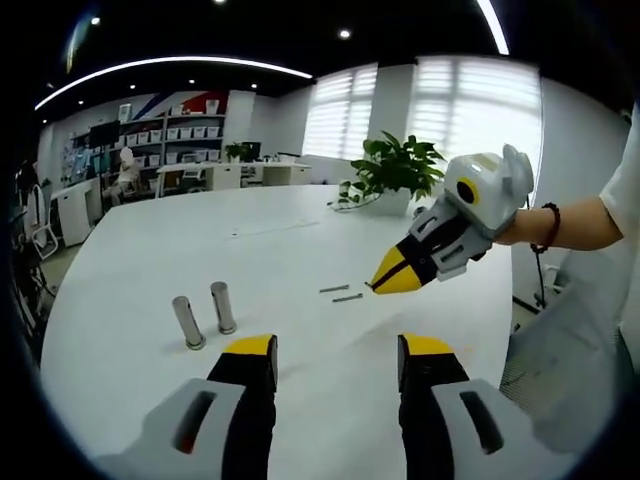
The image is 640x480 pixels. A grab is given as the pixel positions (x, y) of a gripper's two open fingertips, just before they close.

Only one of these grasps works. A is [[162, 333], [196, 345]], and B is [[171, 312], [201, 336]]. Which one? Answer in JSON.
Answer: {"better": "B", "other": "misses"}

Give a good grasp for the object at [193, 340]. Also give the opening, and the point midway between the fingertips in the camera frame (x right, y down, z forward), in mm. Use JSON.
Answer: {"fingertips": [[171, 326], [203, 315]], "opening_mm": 42, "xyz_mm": [-158, 84, 177]}

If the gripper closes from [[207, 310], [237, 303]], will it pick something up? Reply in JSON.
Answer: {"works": true}

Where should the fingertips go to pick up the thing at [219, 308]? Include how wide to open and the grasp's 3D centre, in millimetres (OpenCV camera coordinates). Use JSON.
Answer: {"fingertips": [[206, 310], [239, 304]], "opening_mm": 42, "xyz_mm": [-127, 74, 212]}

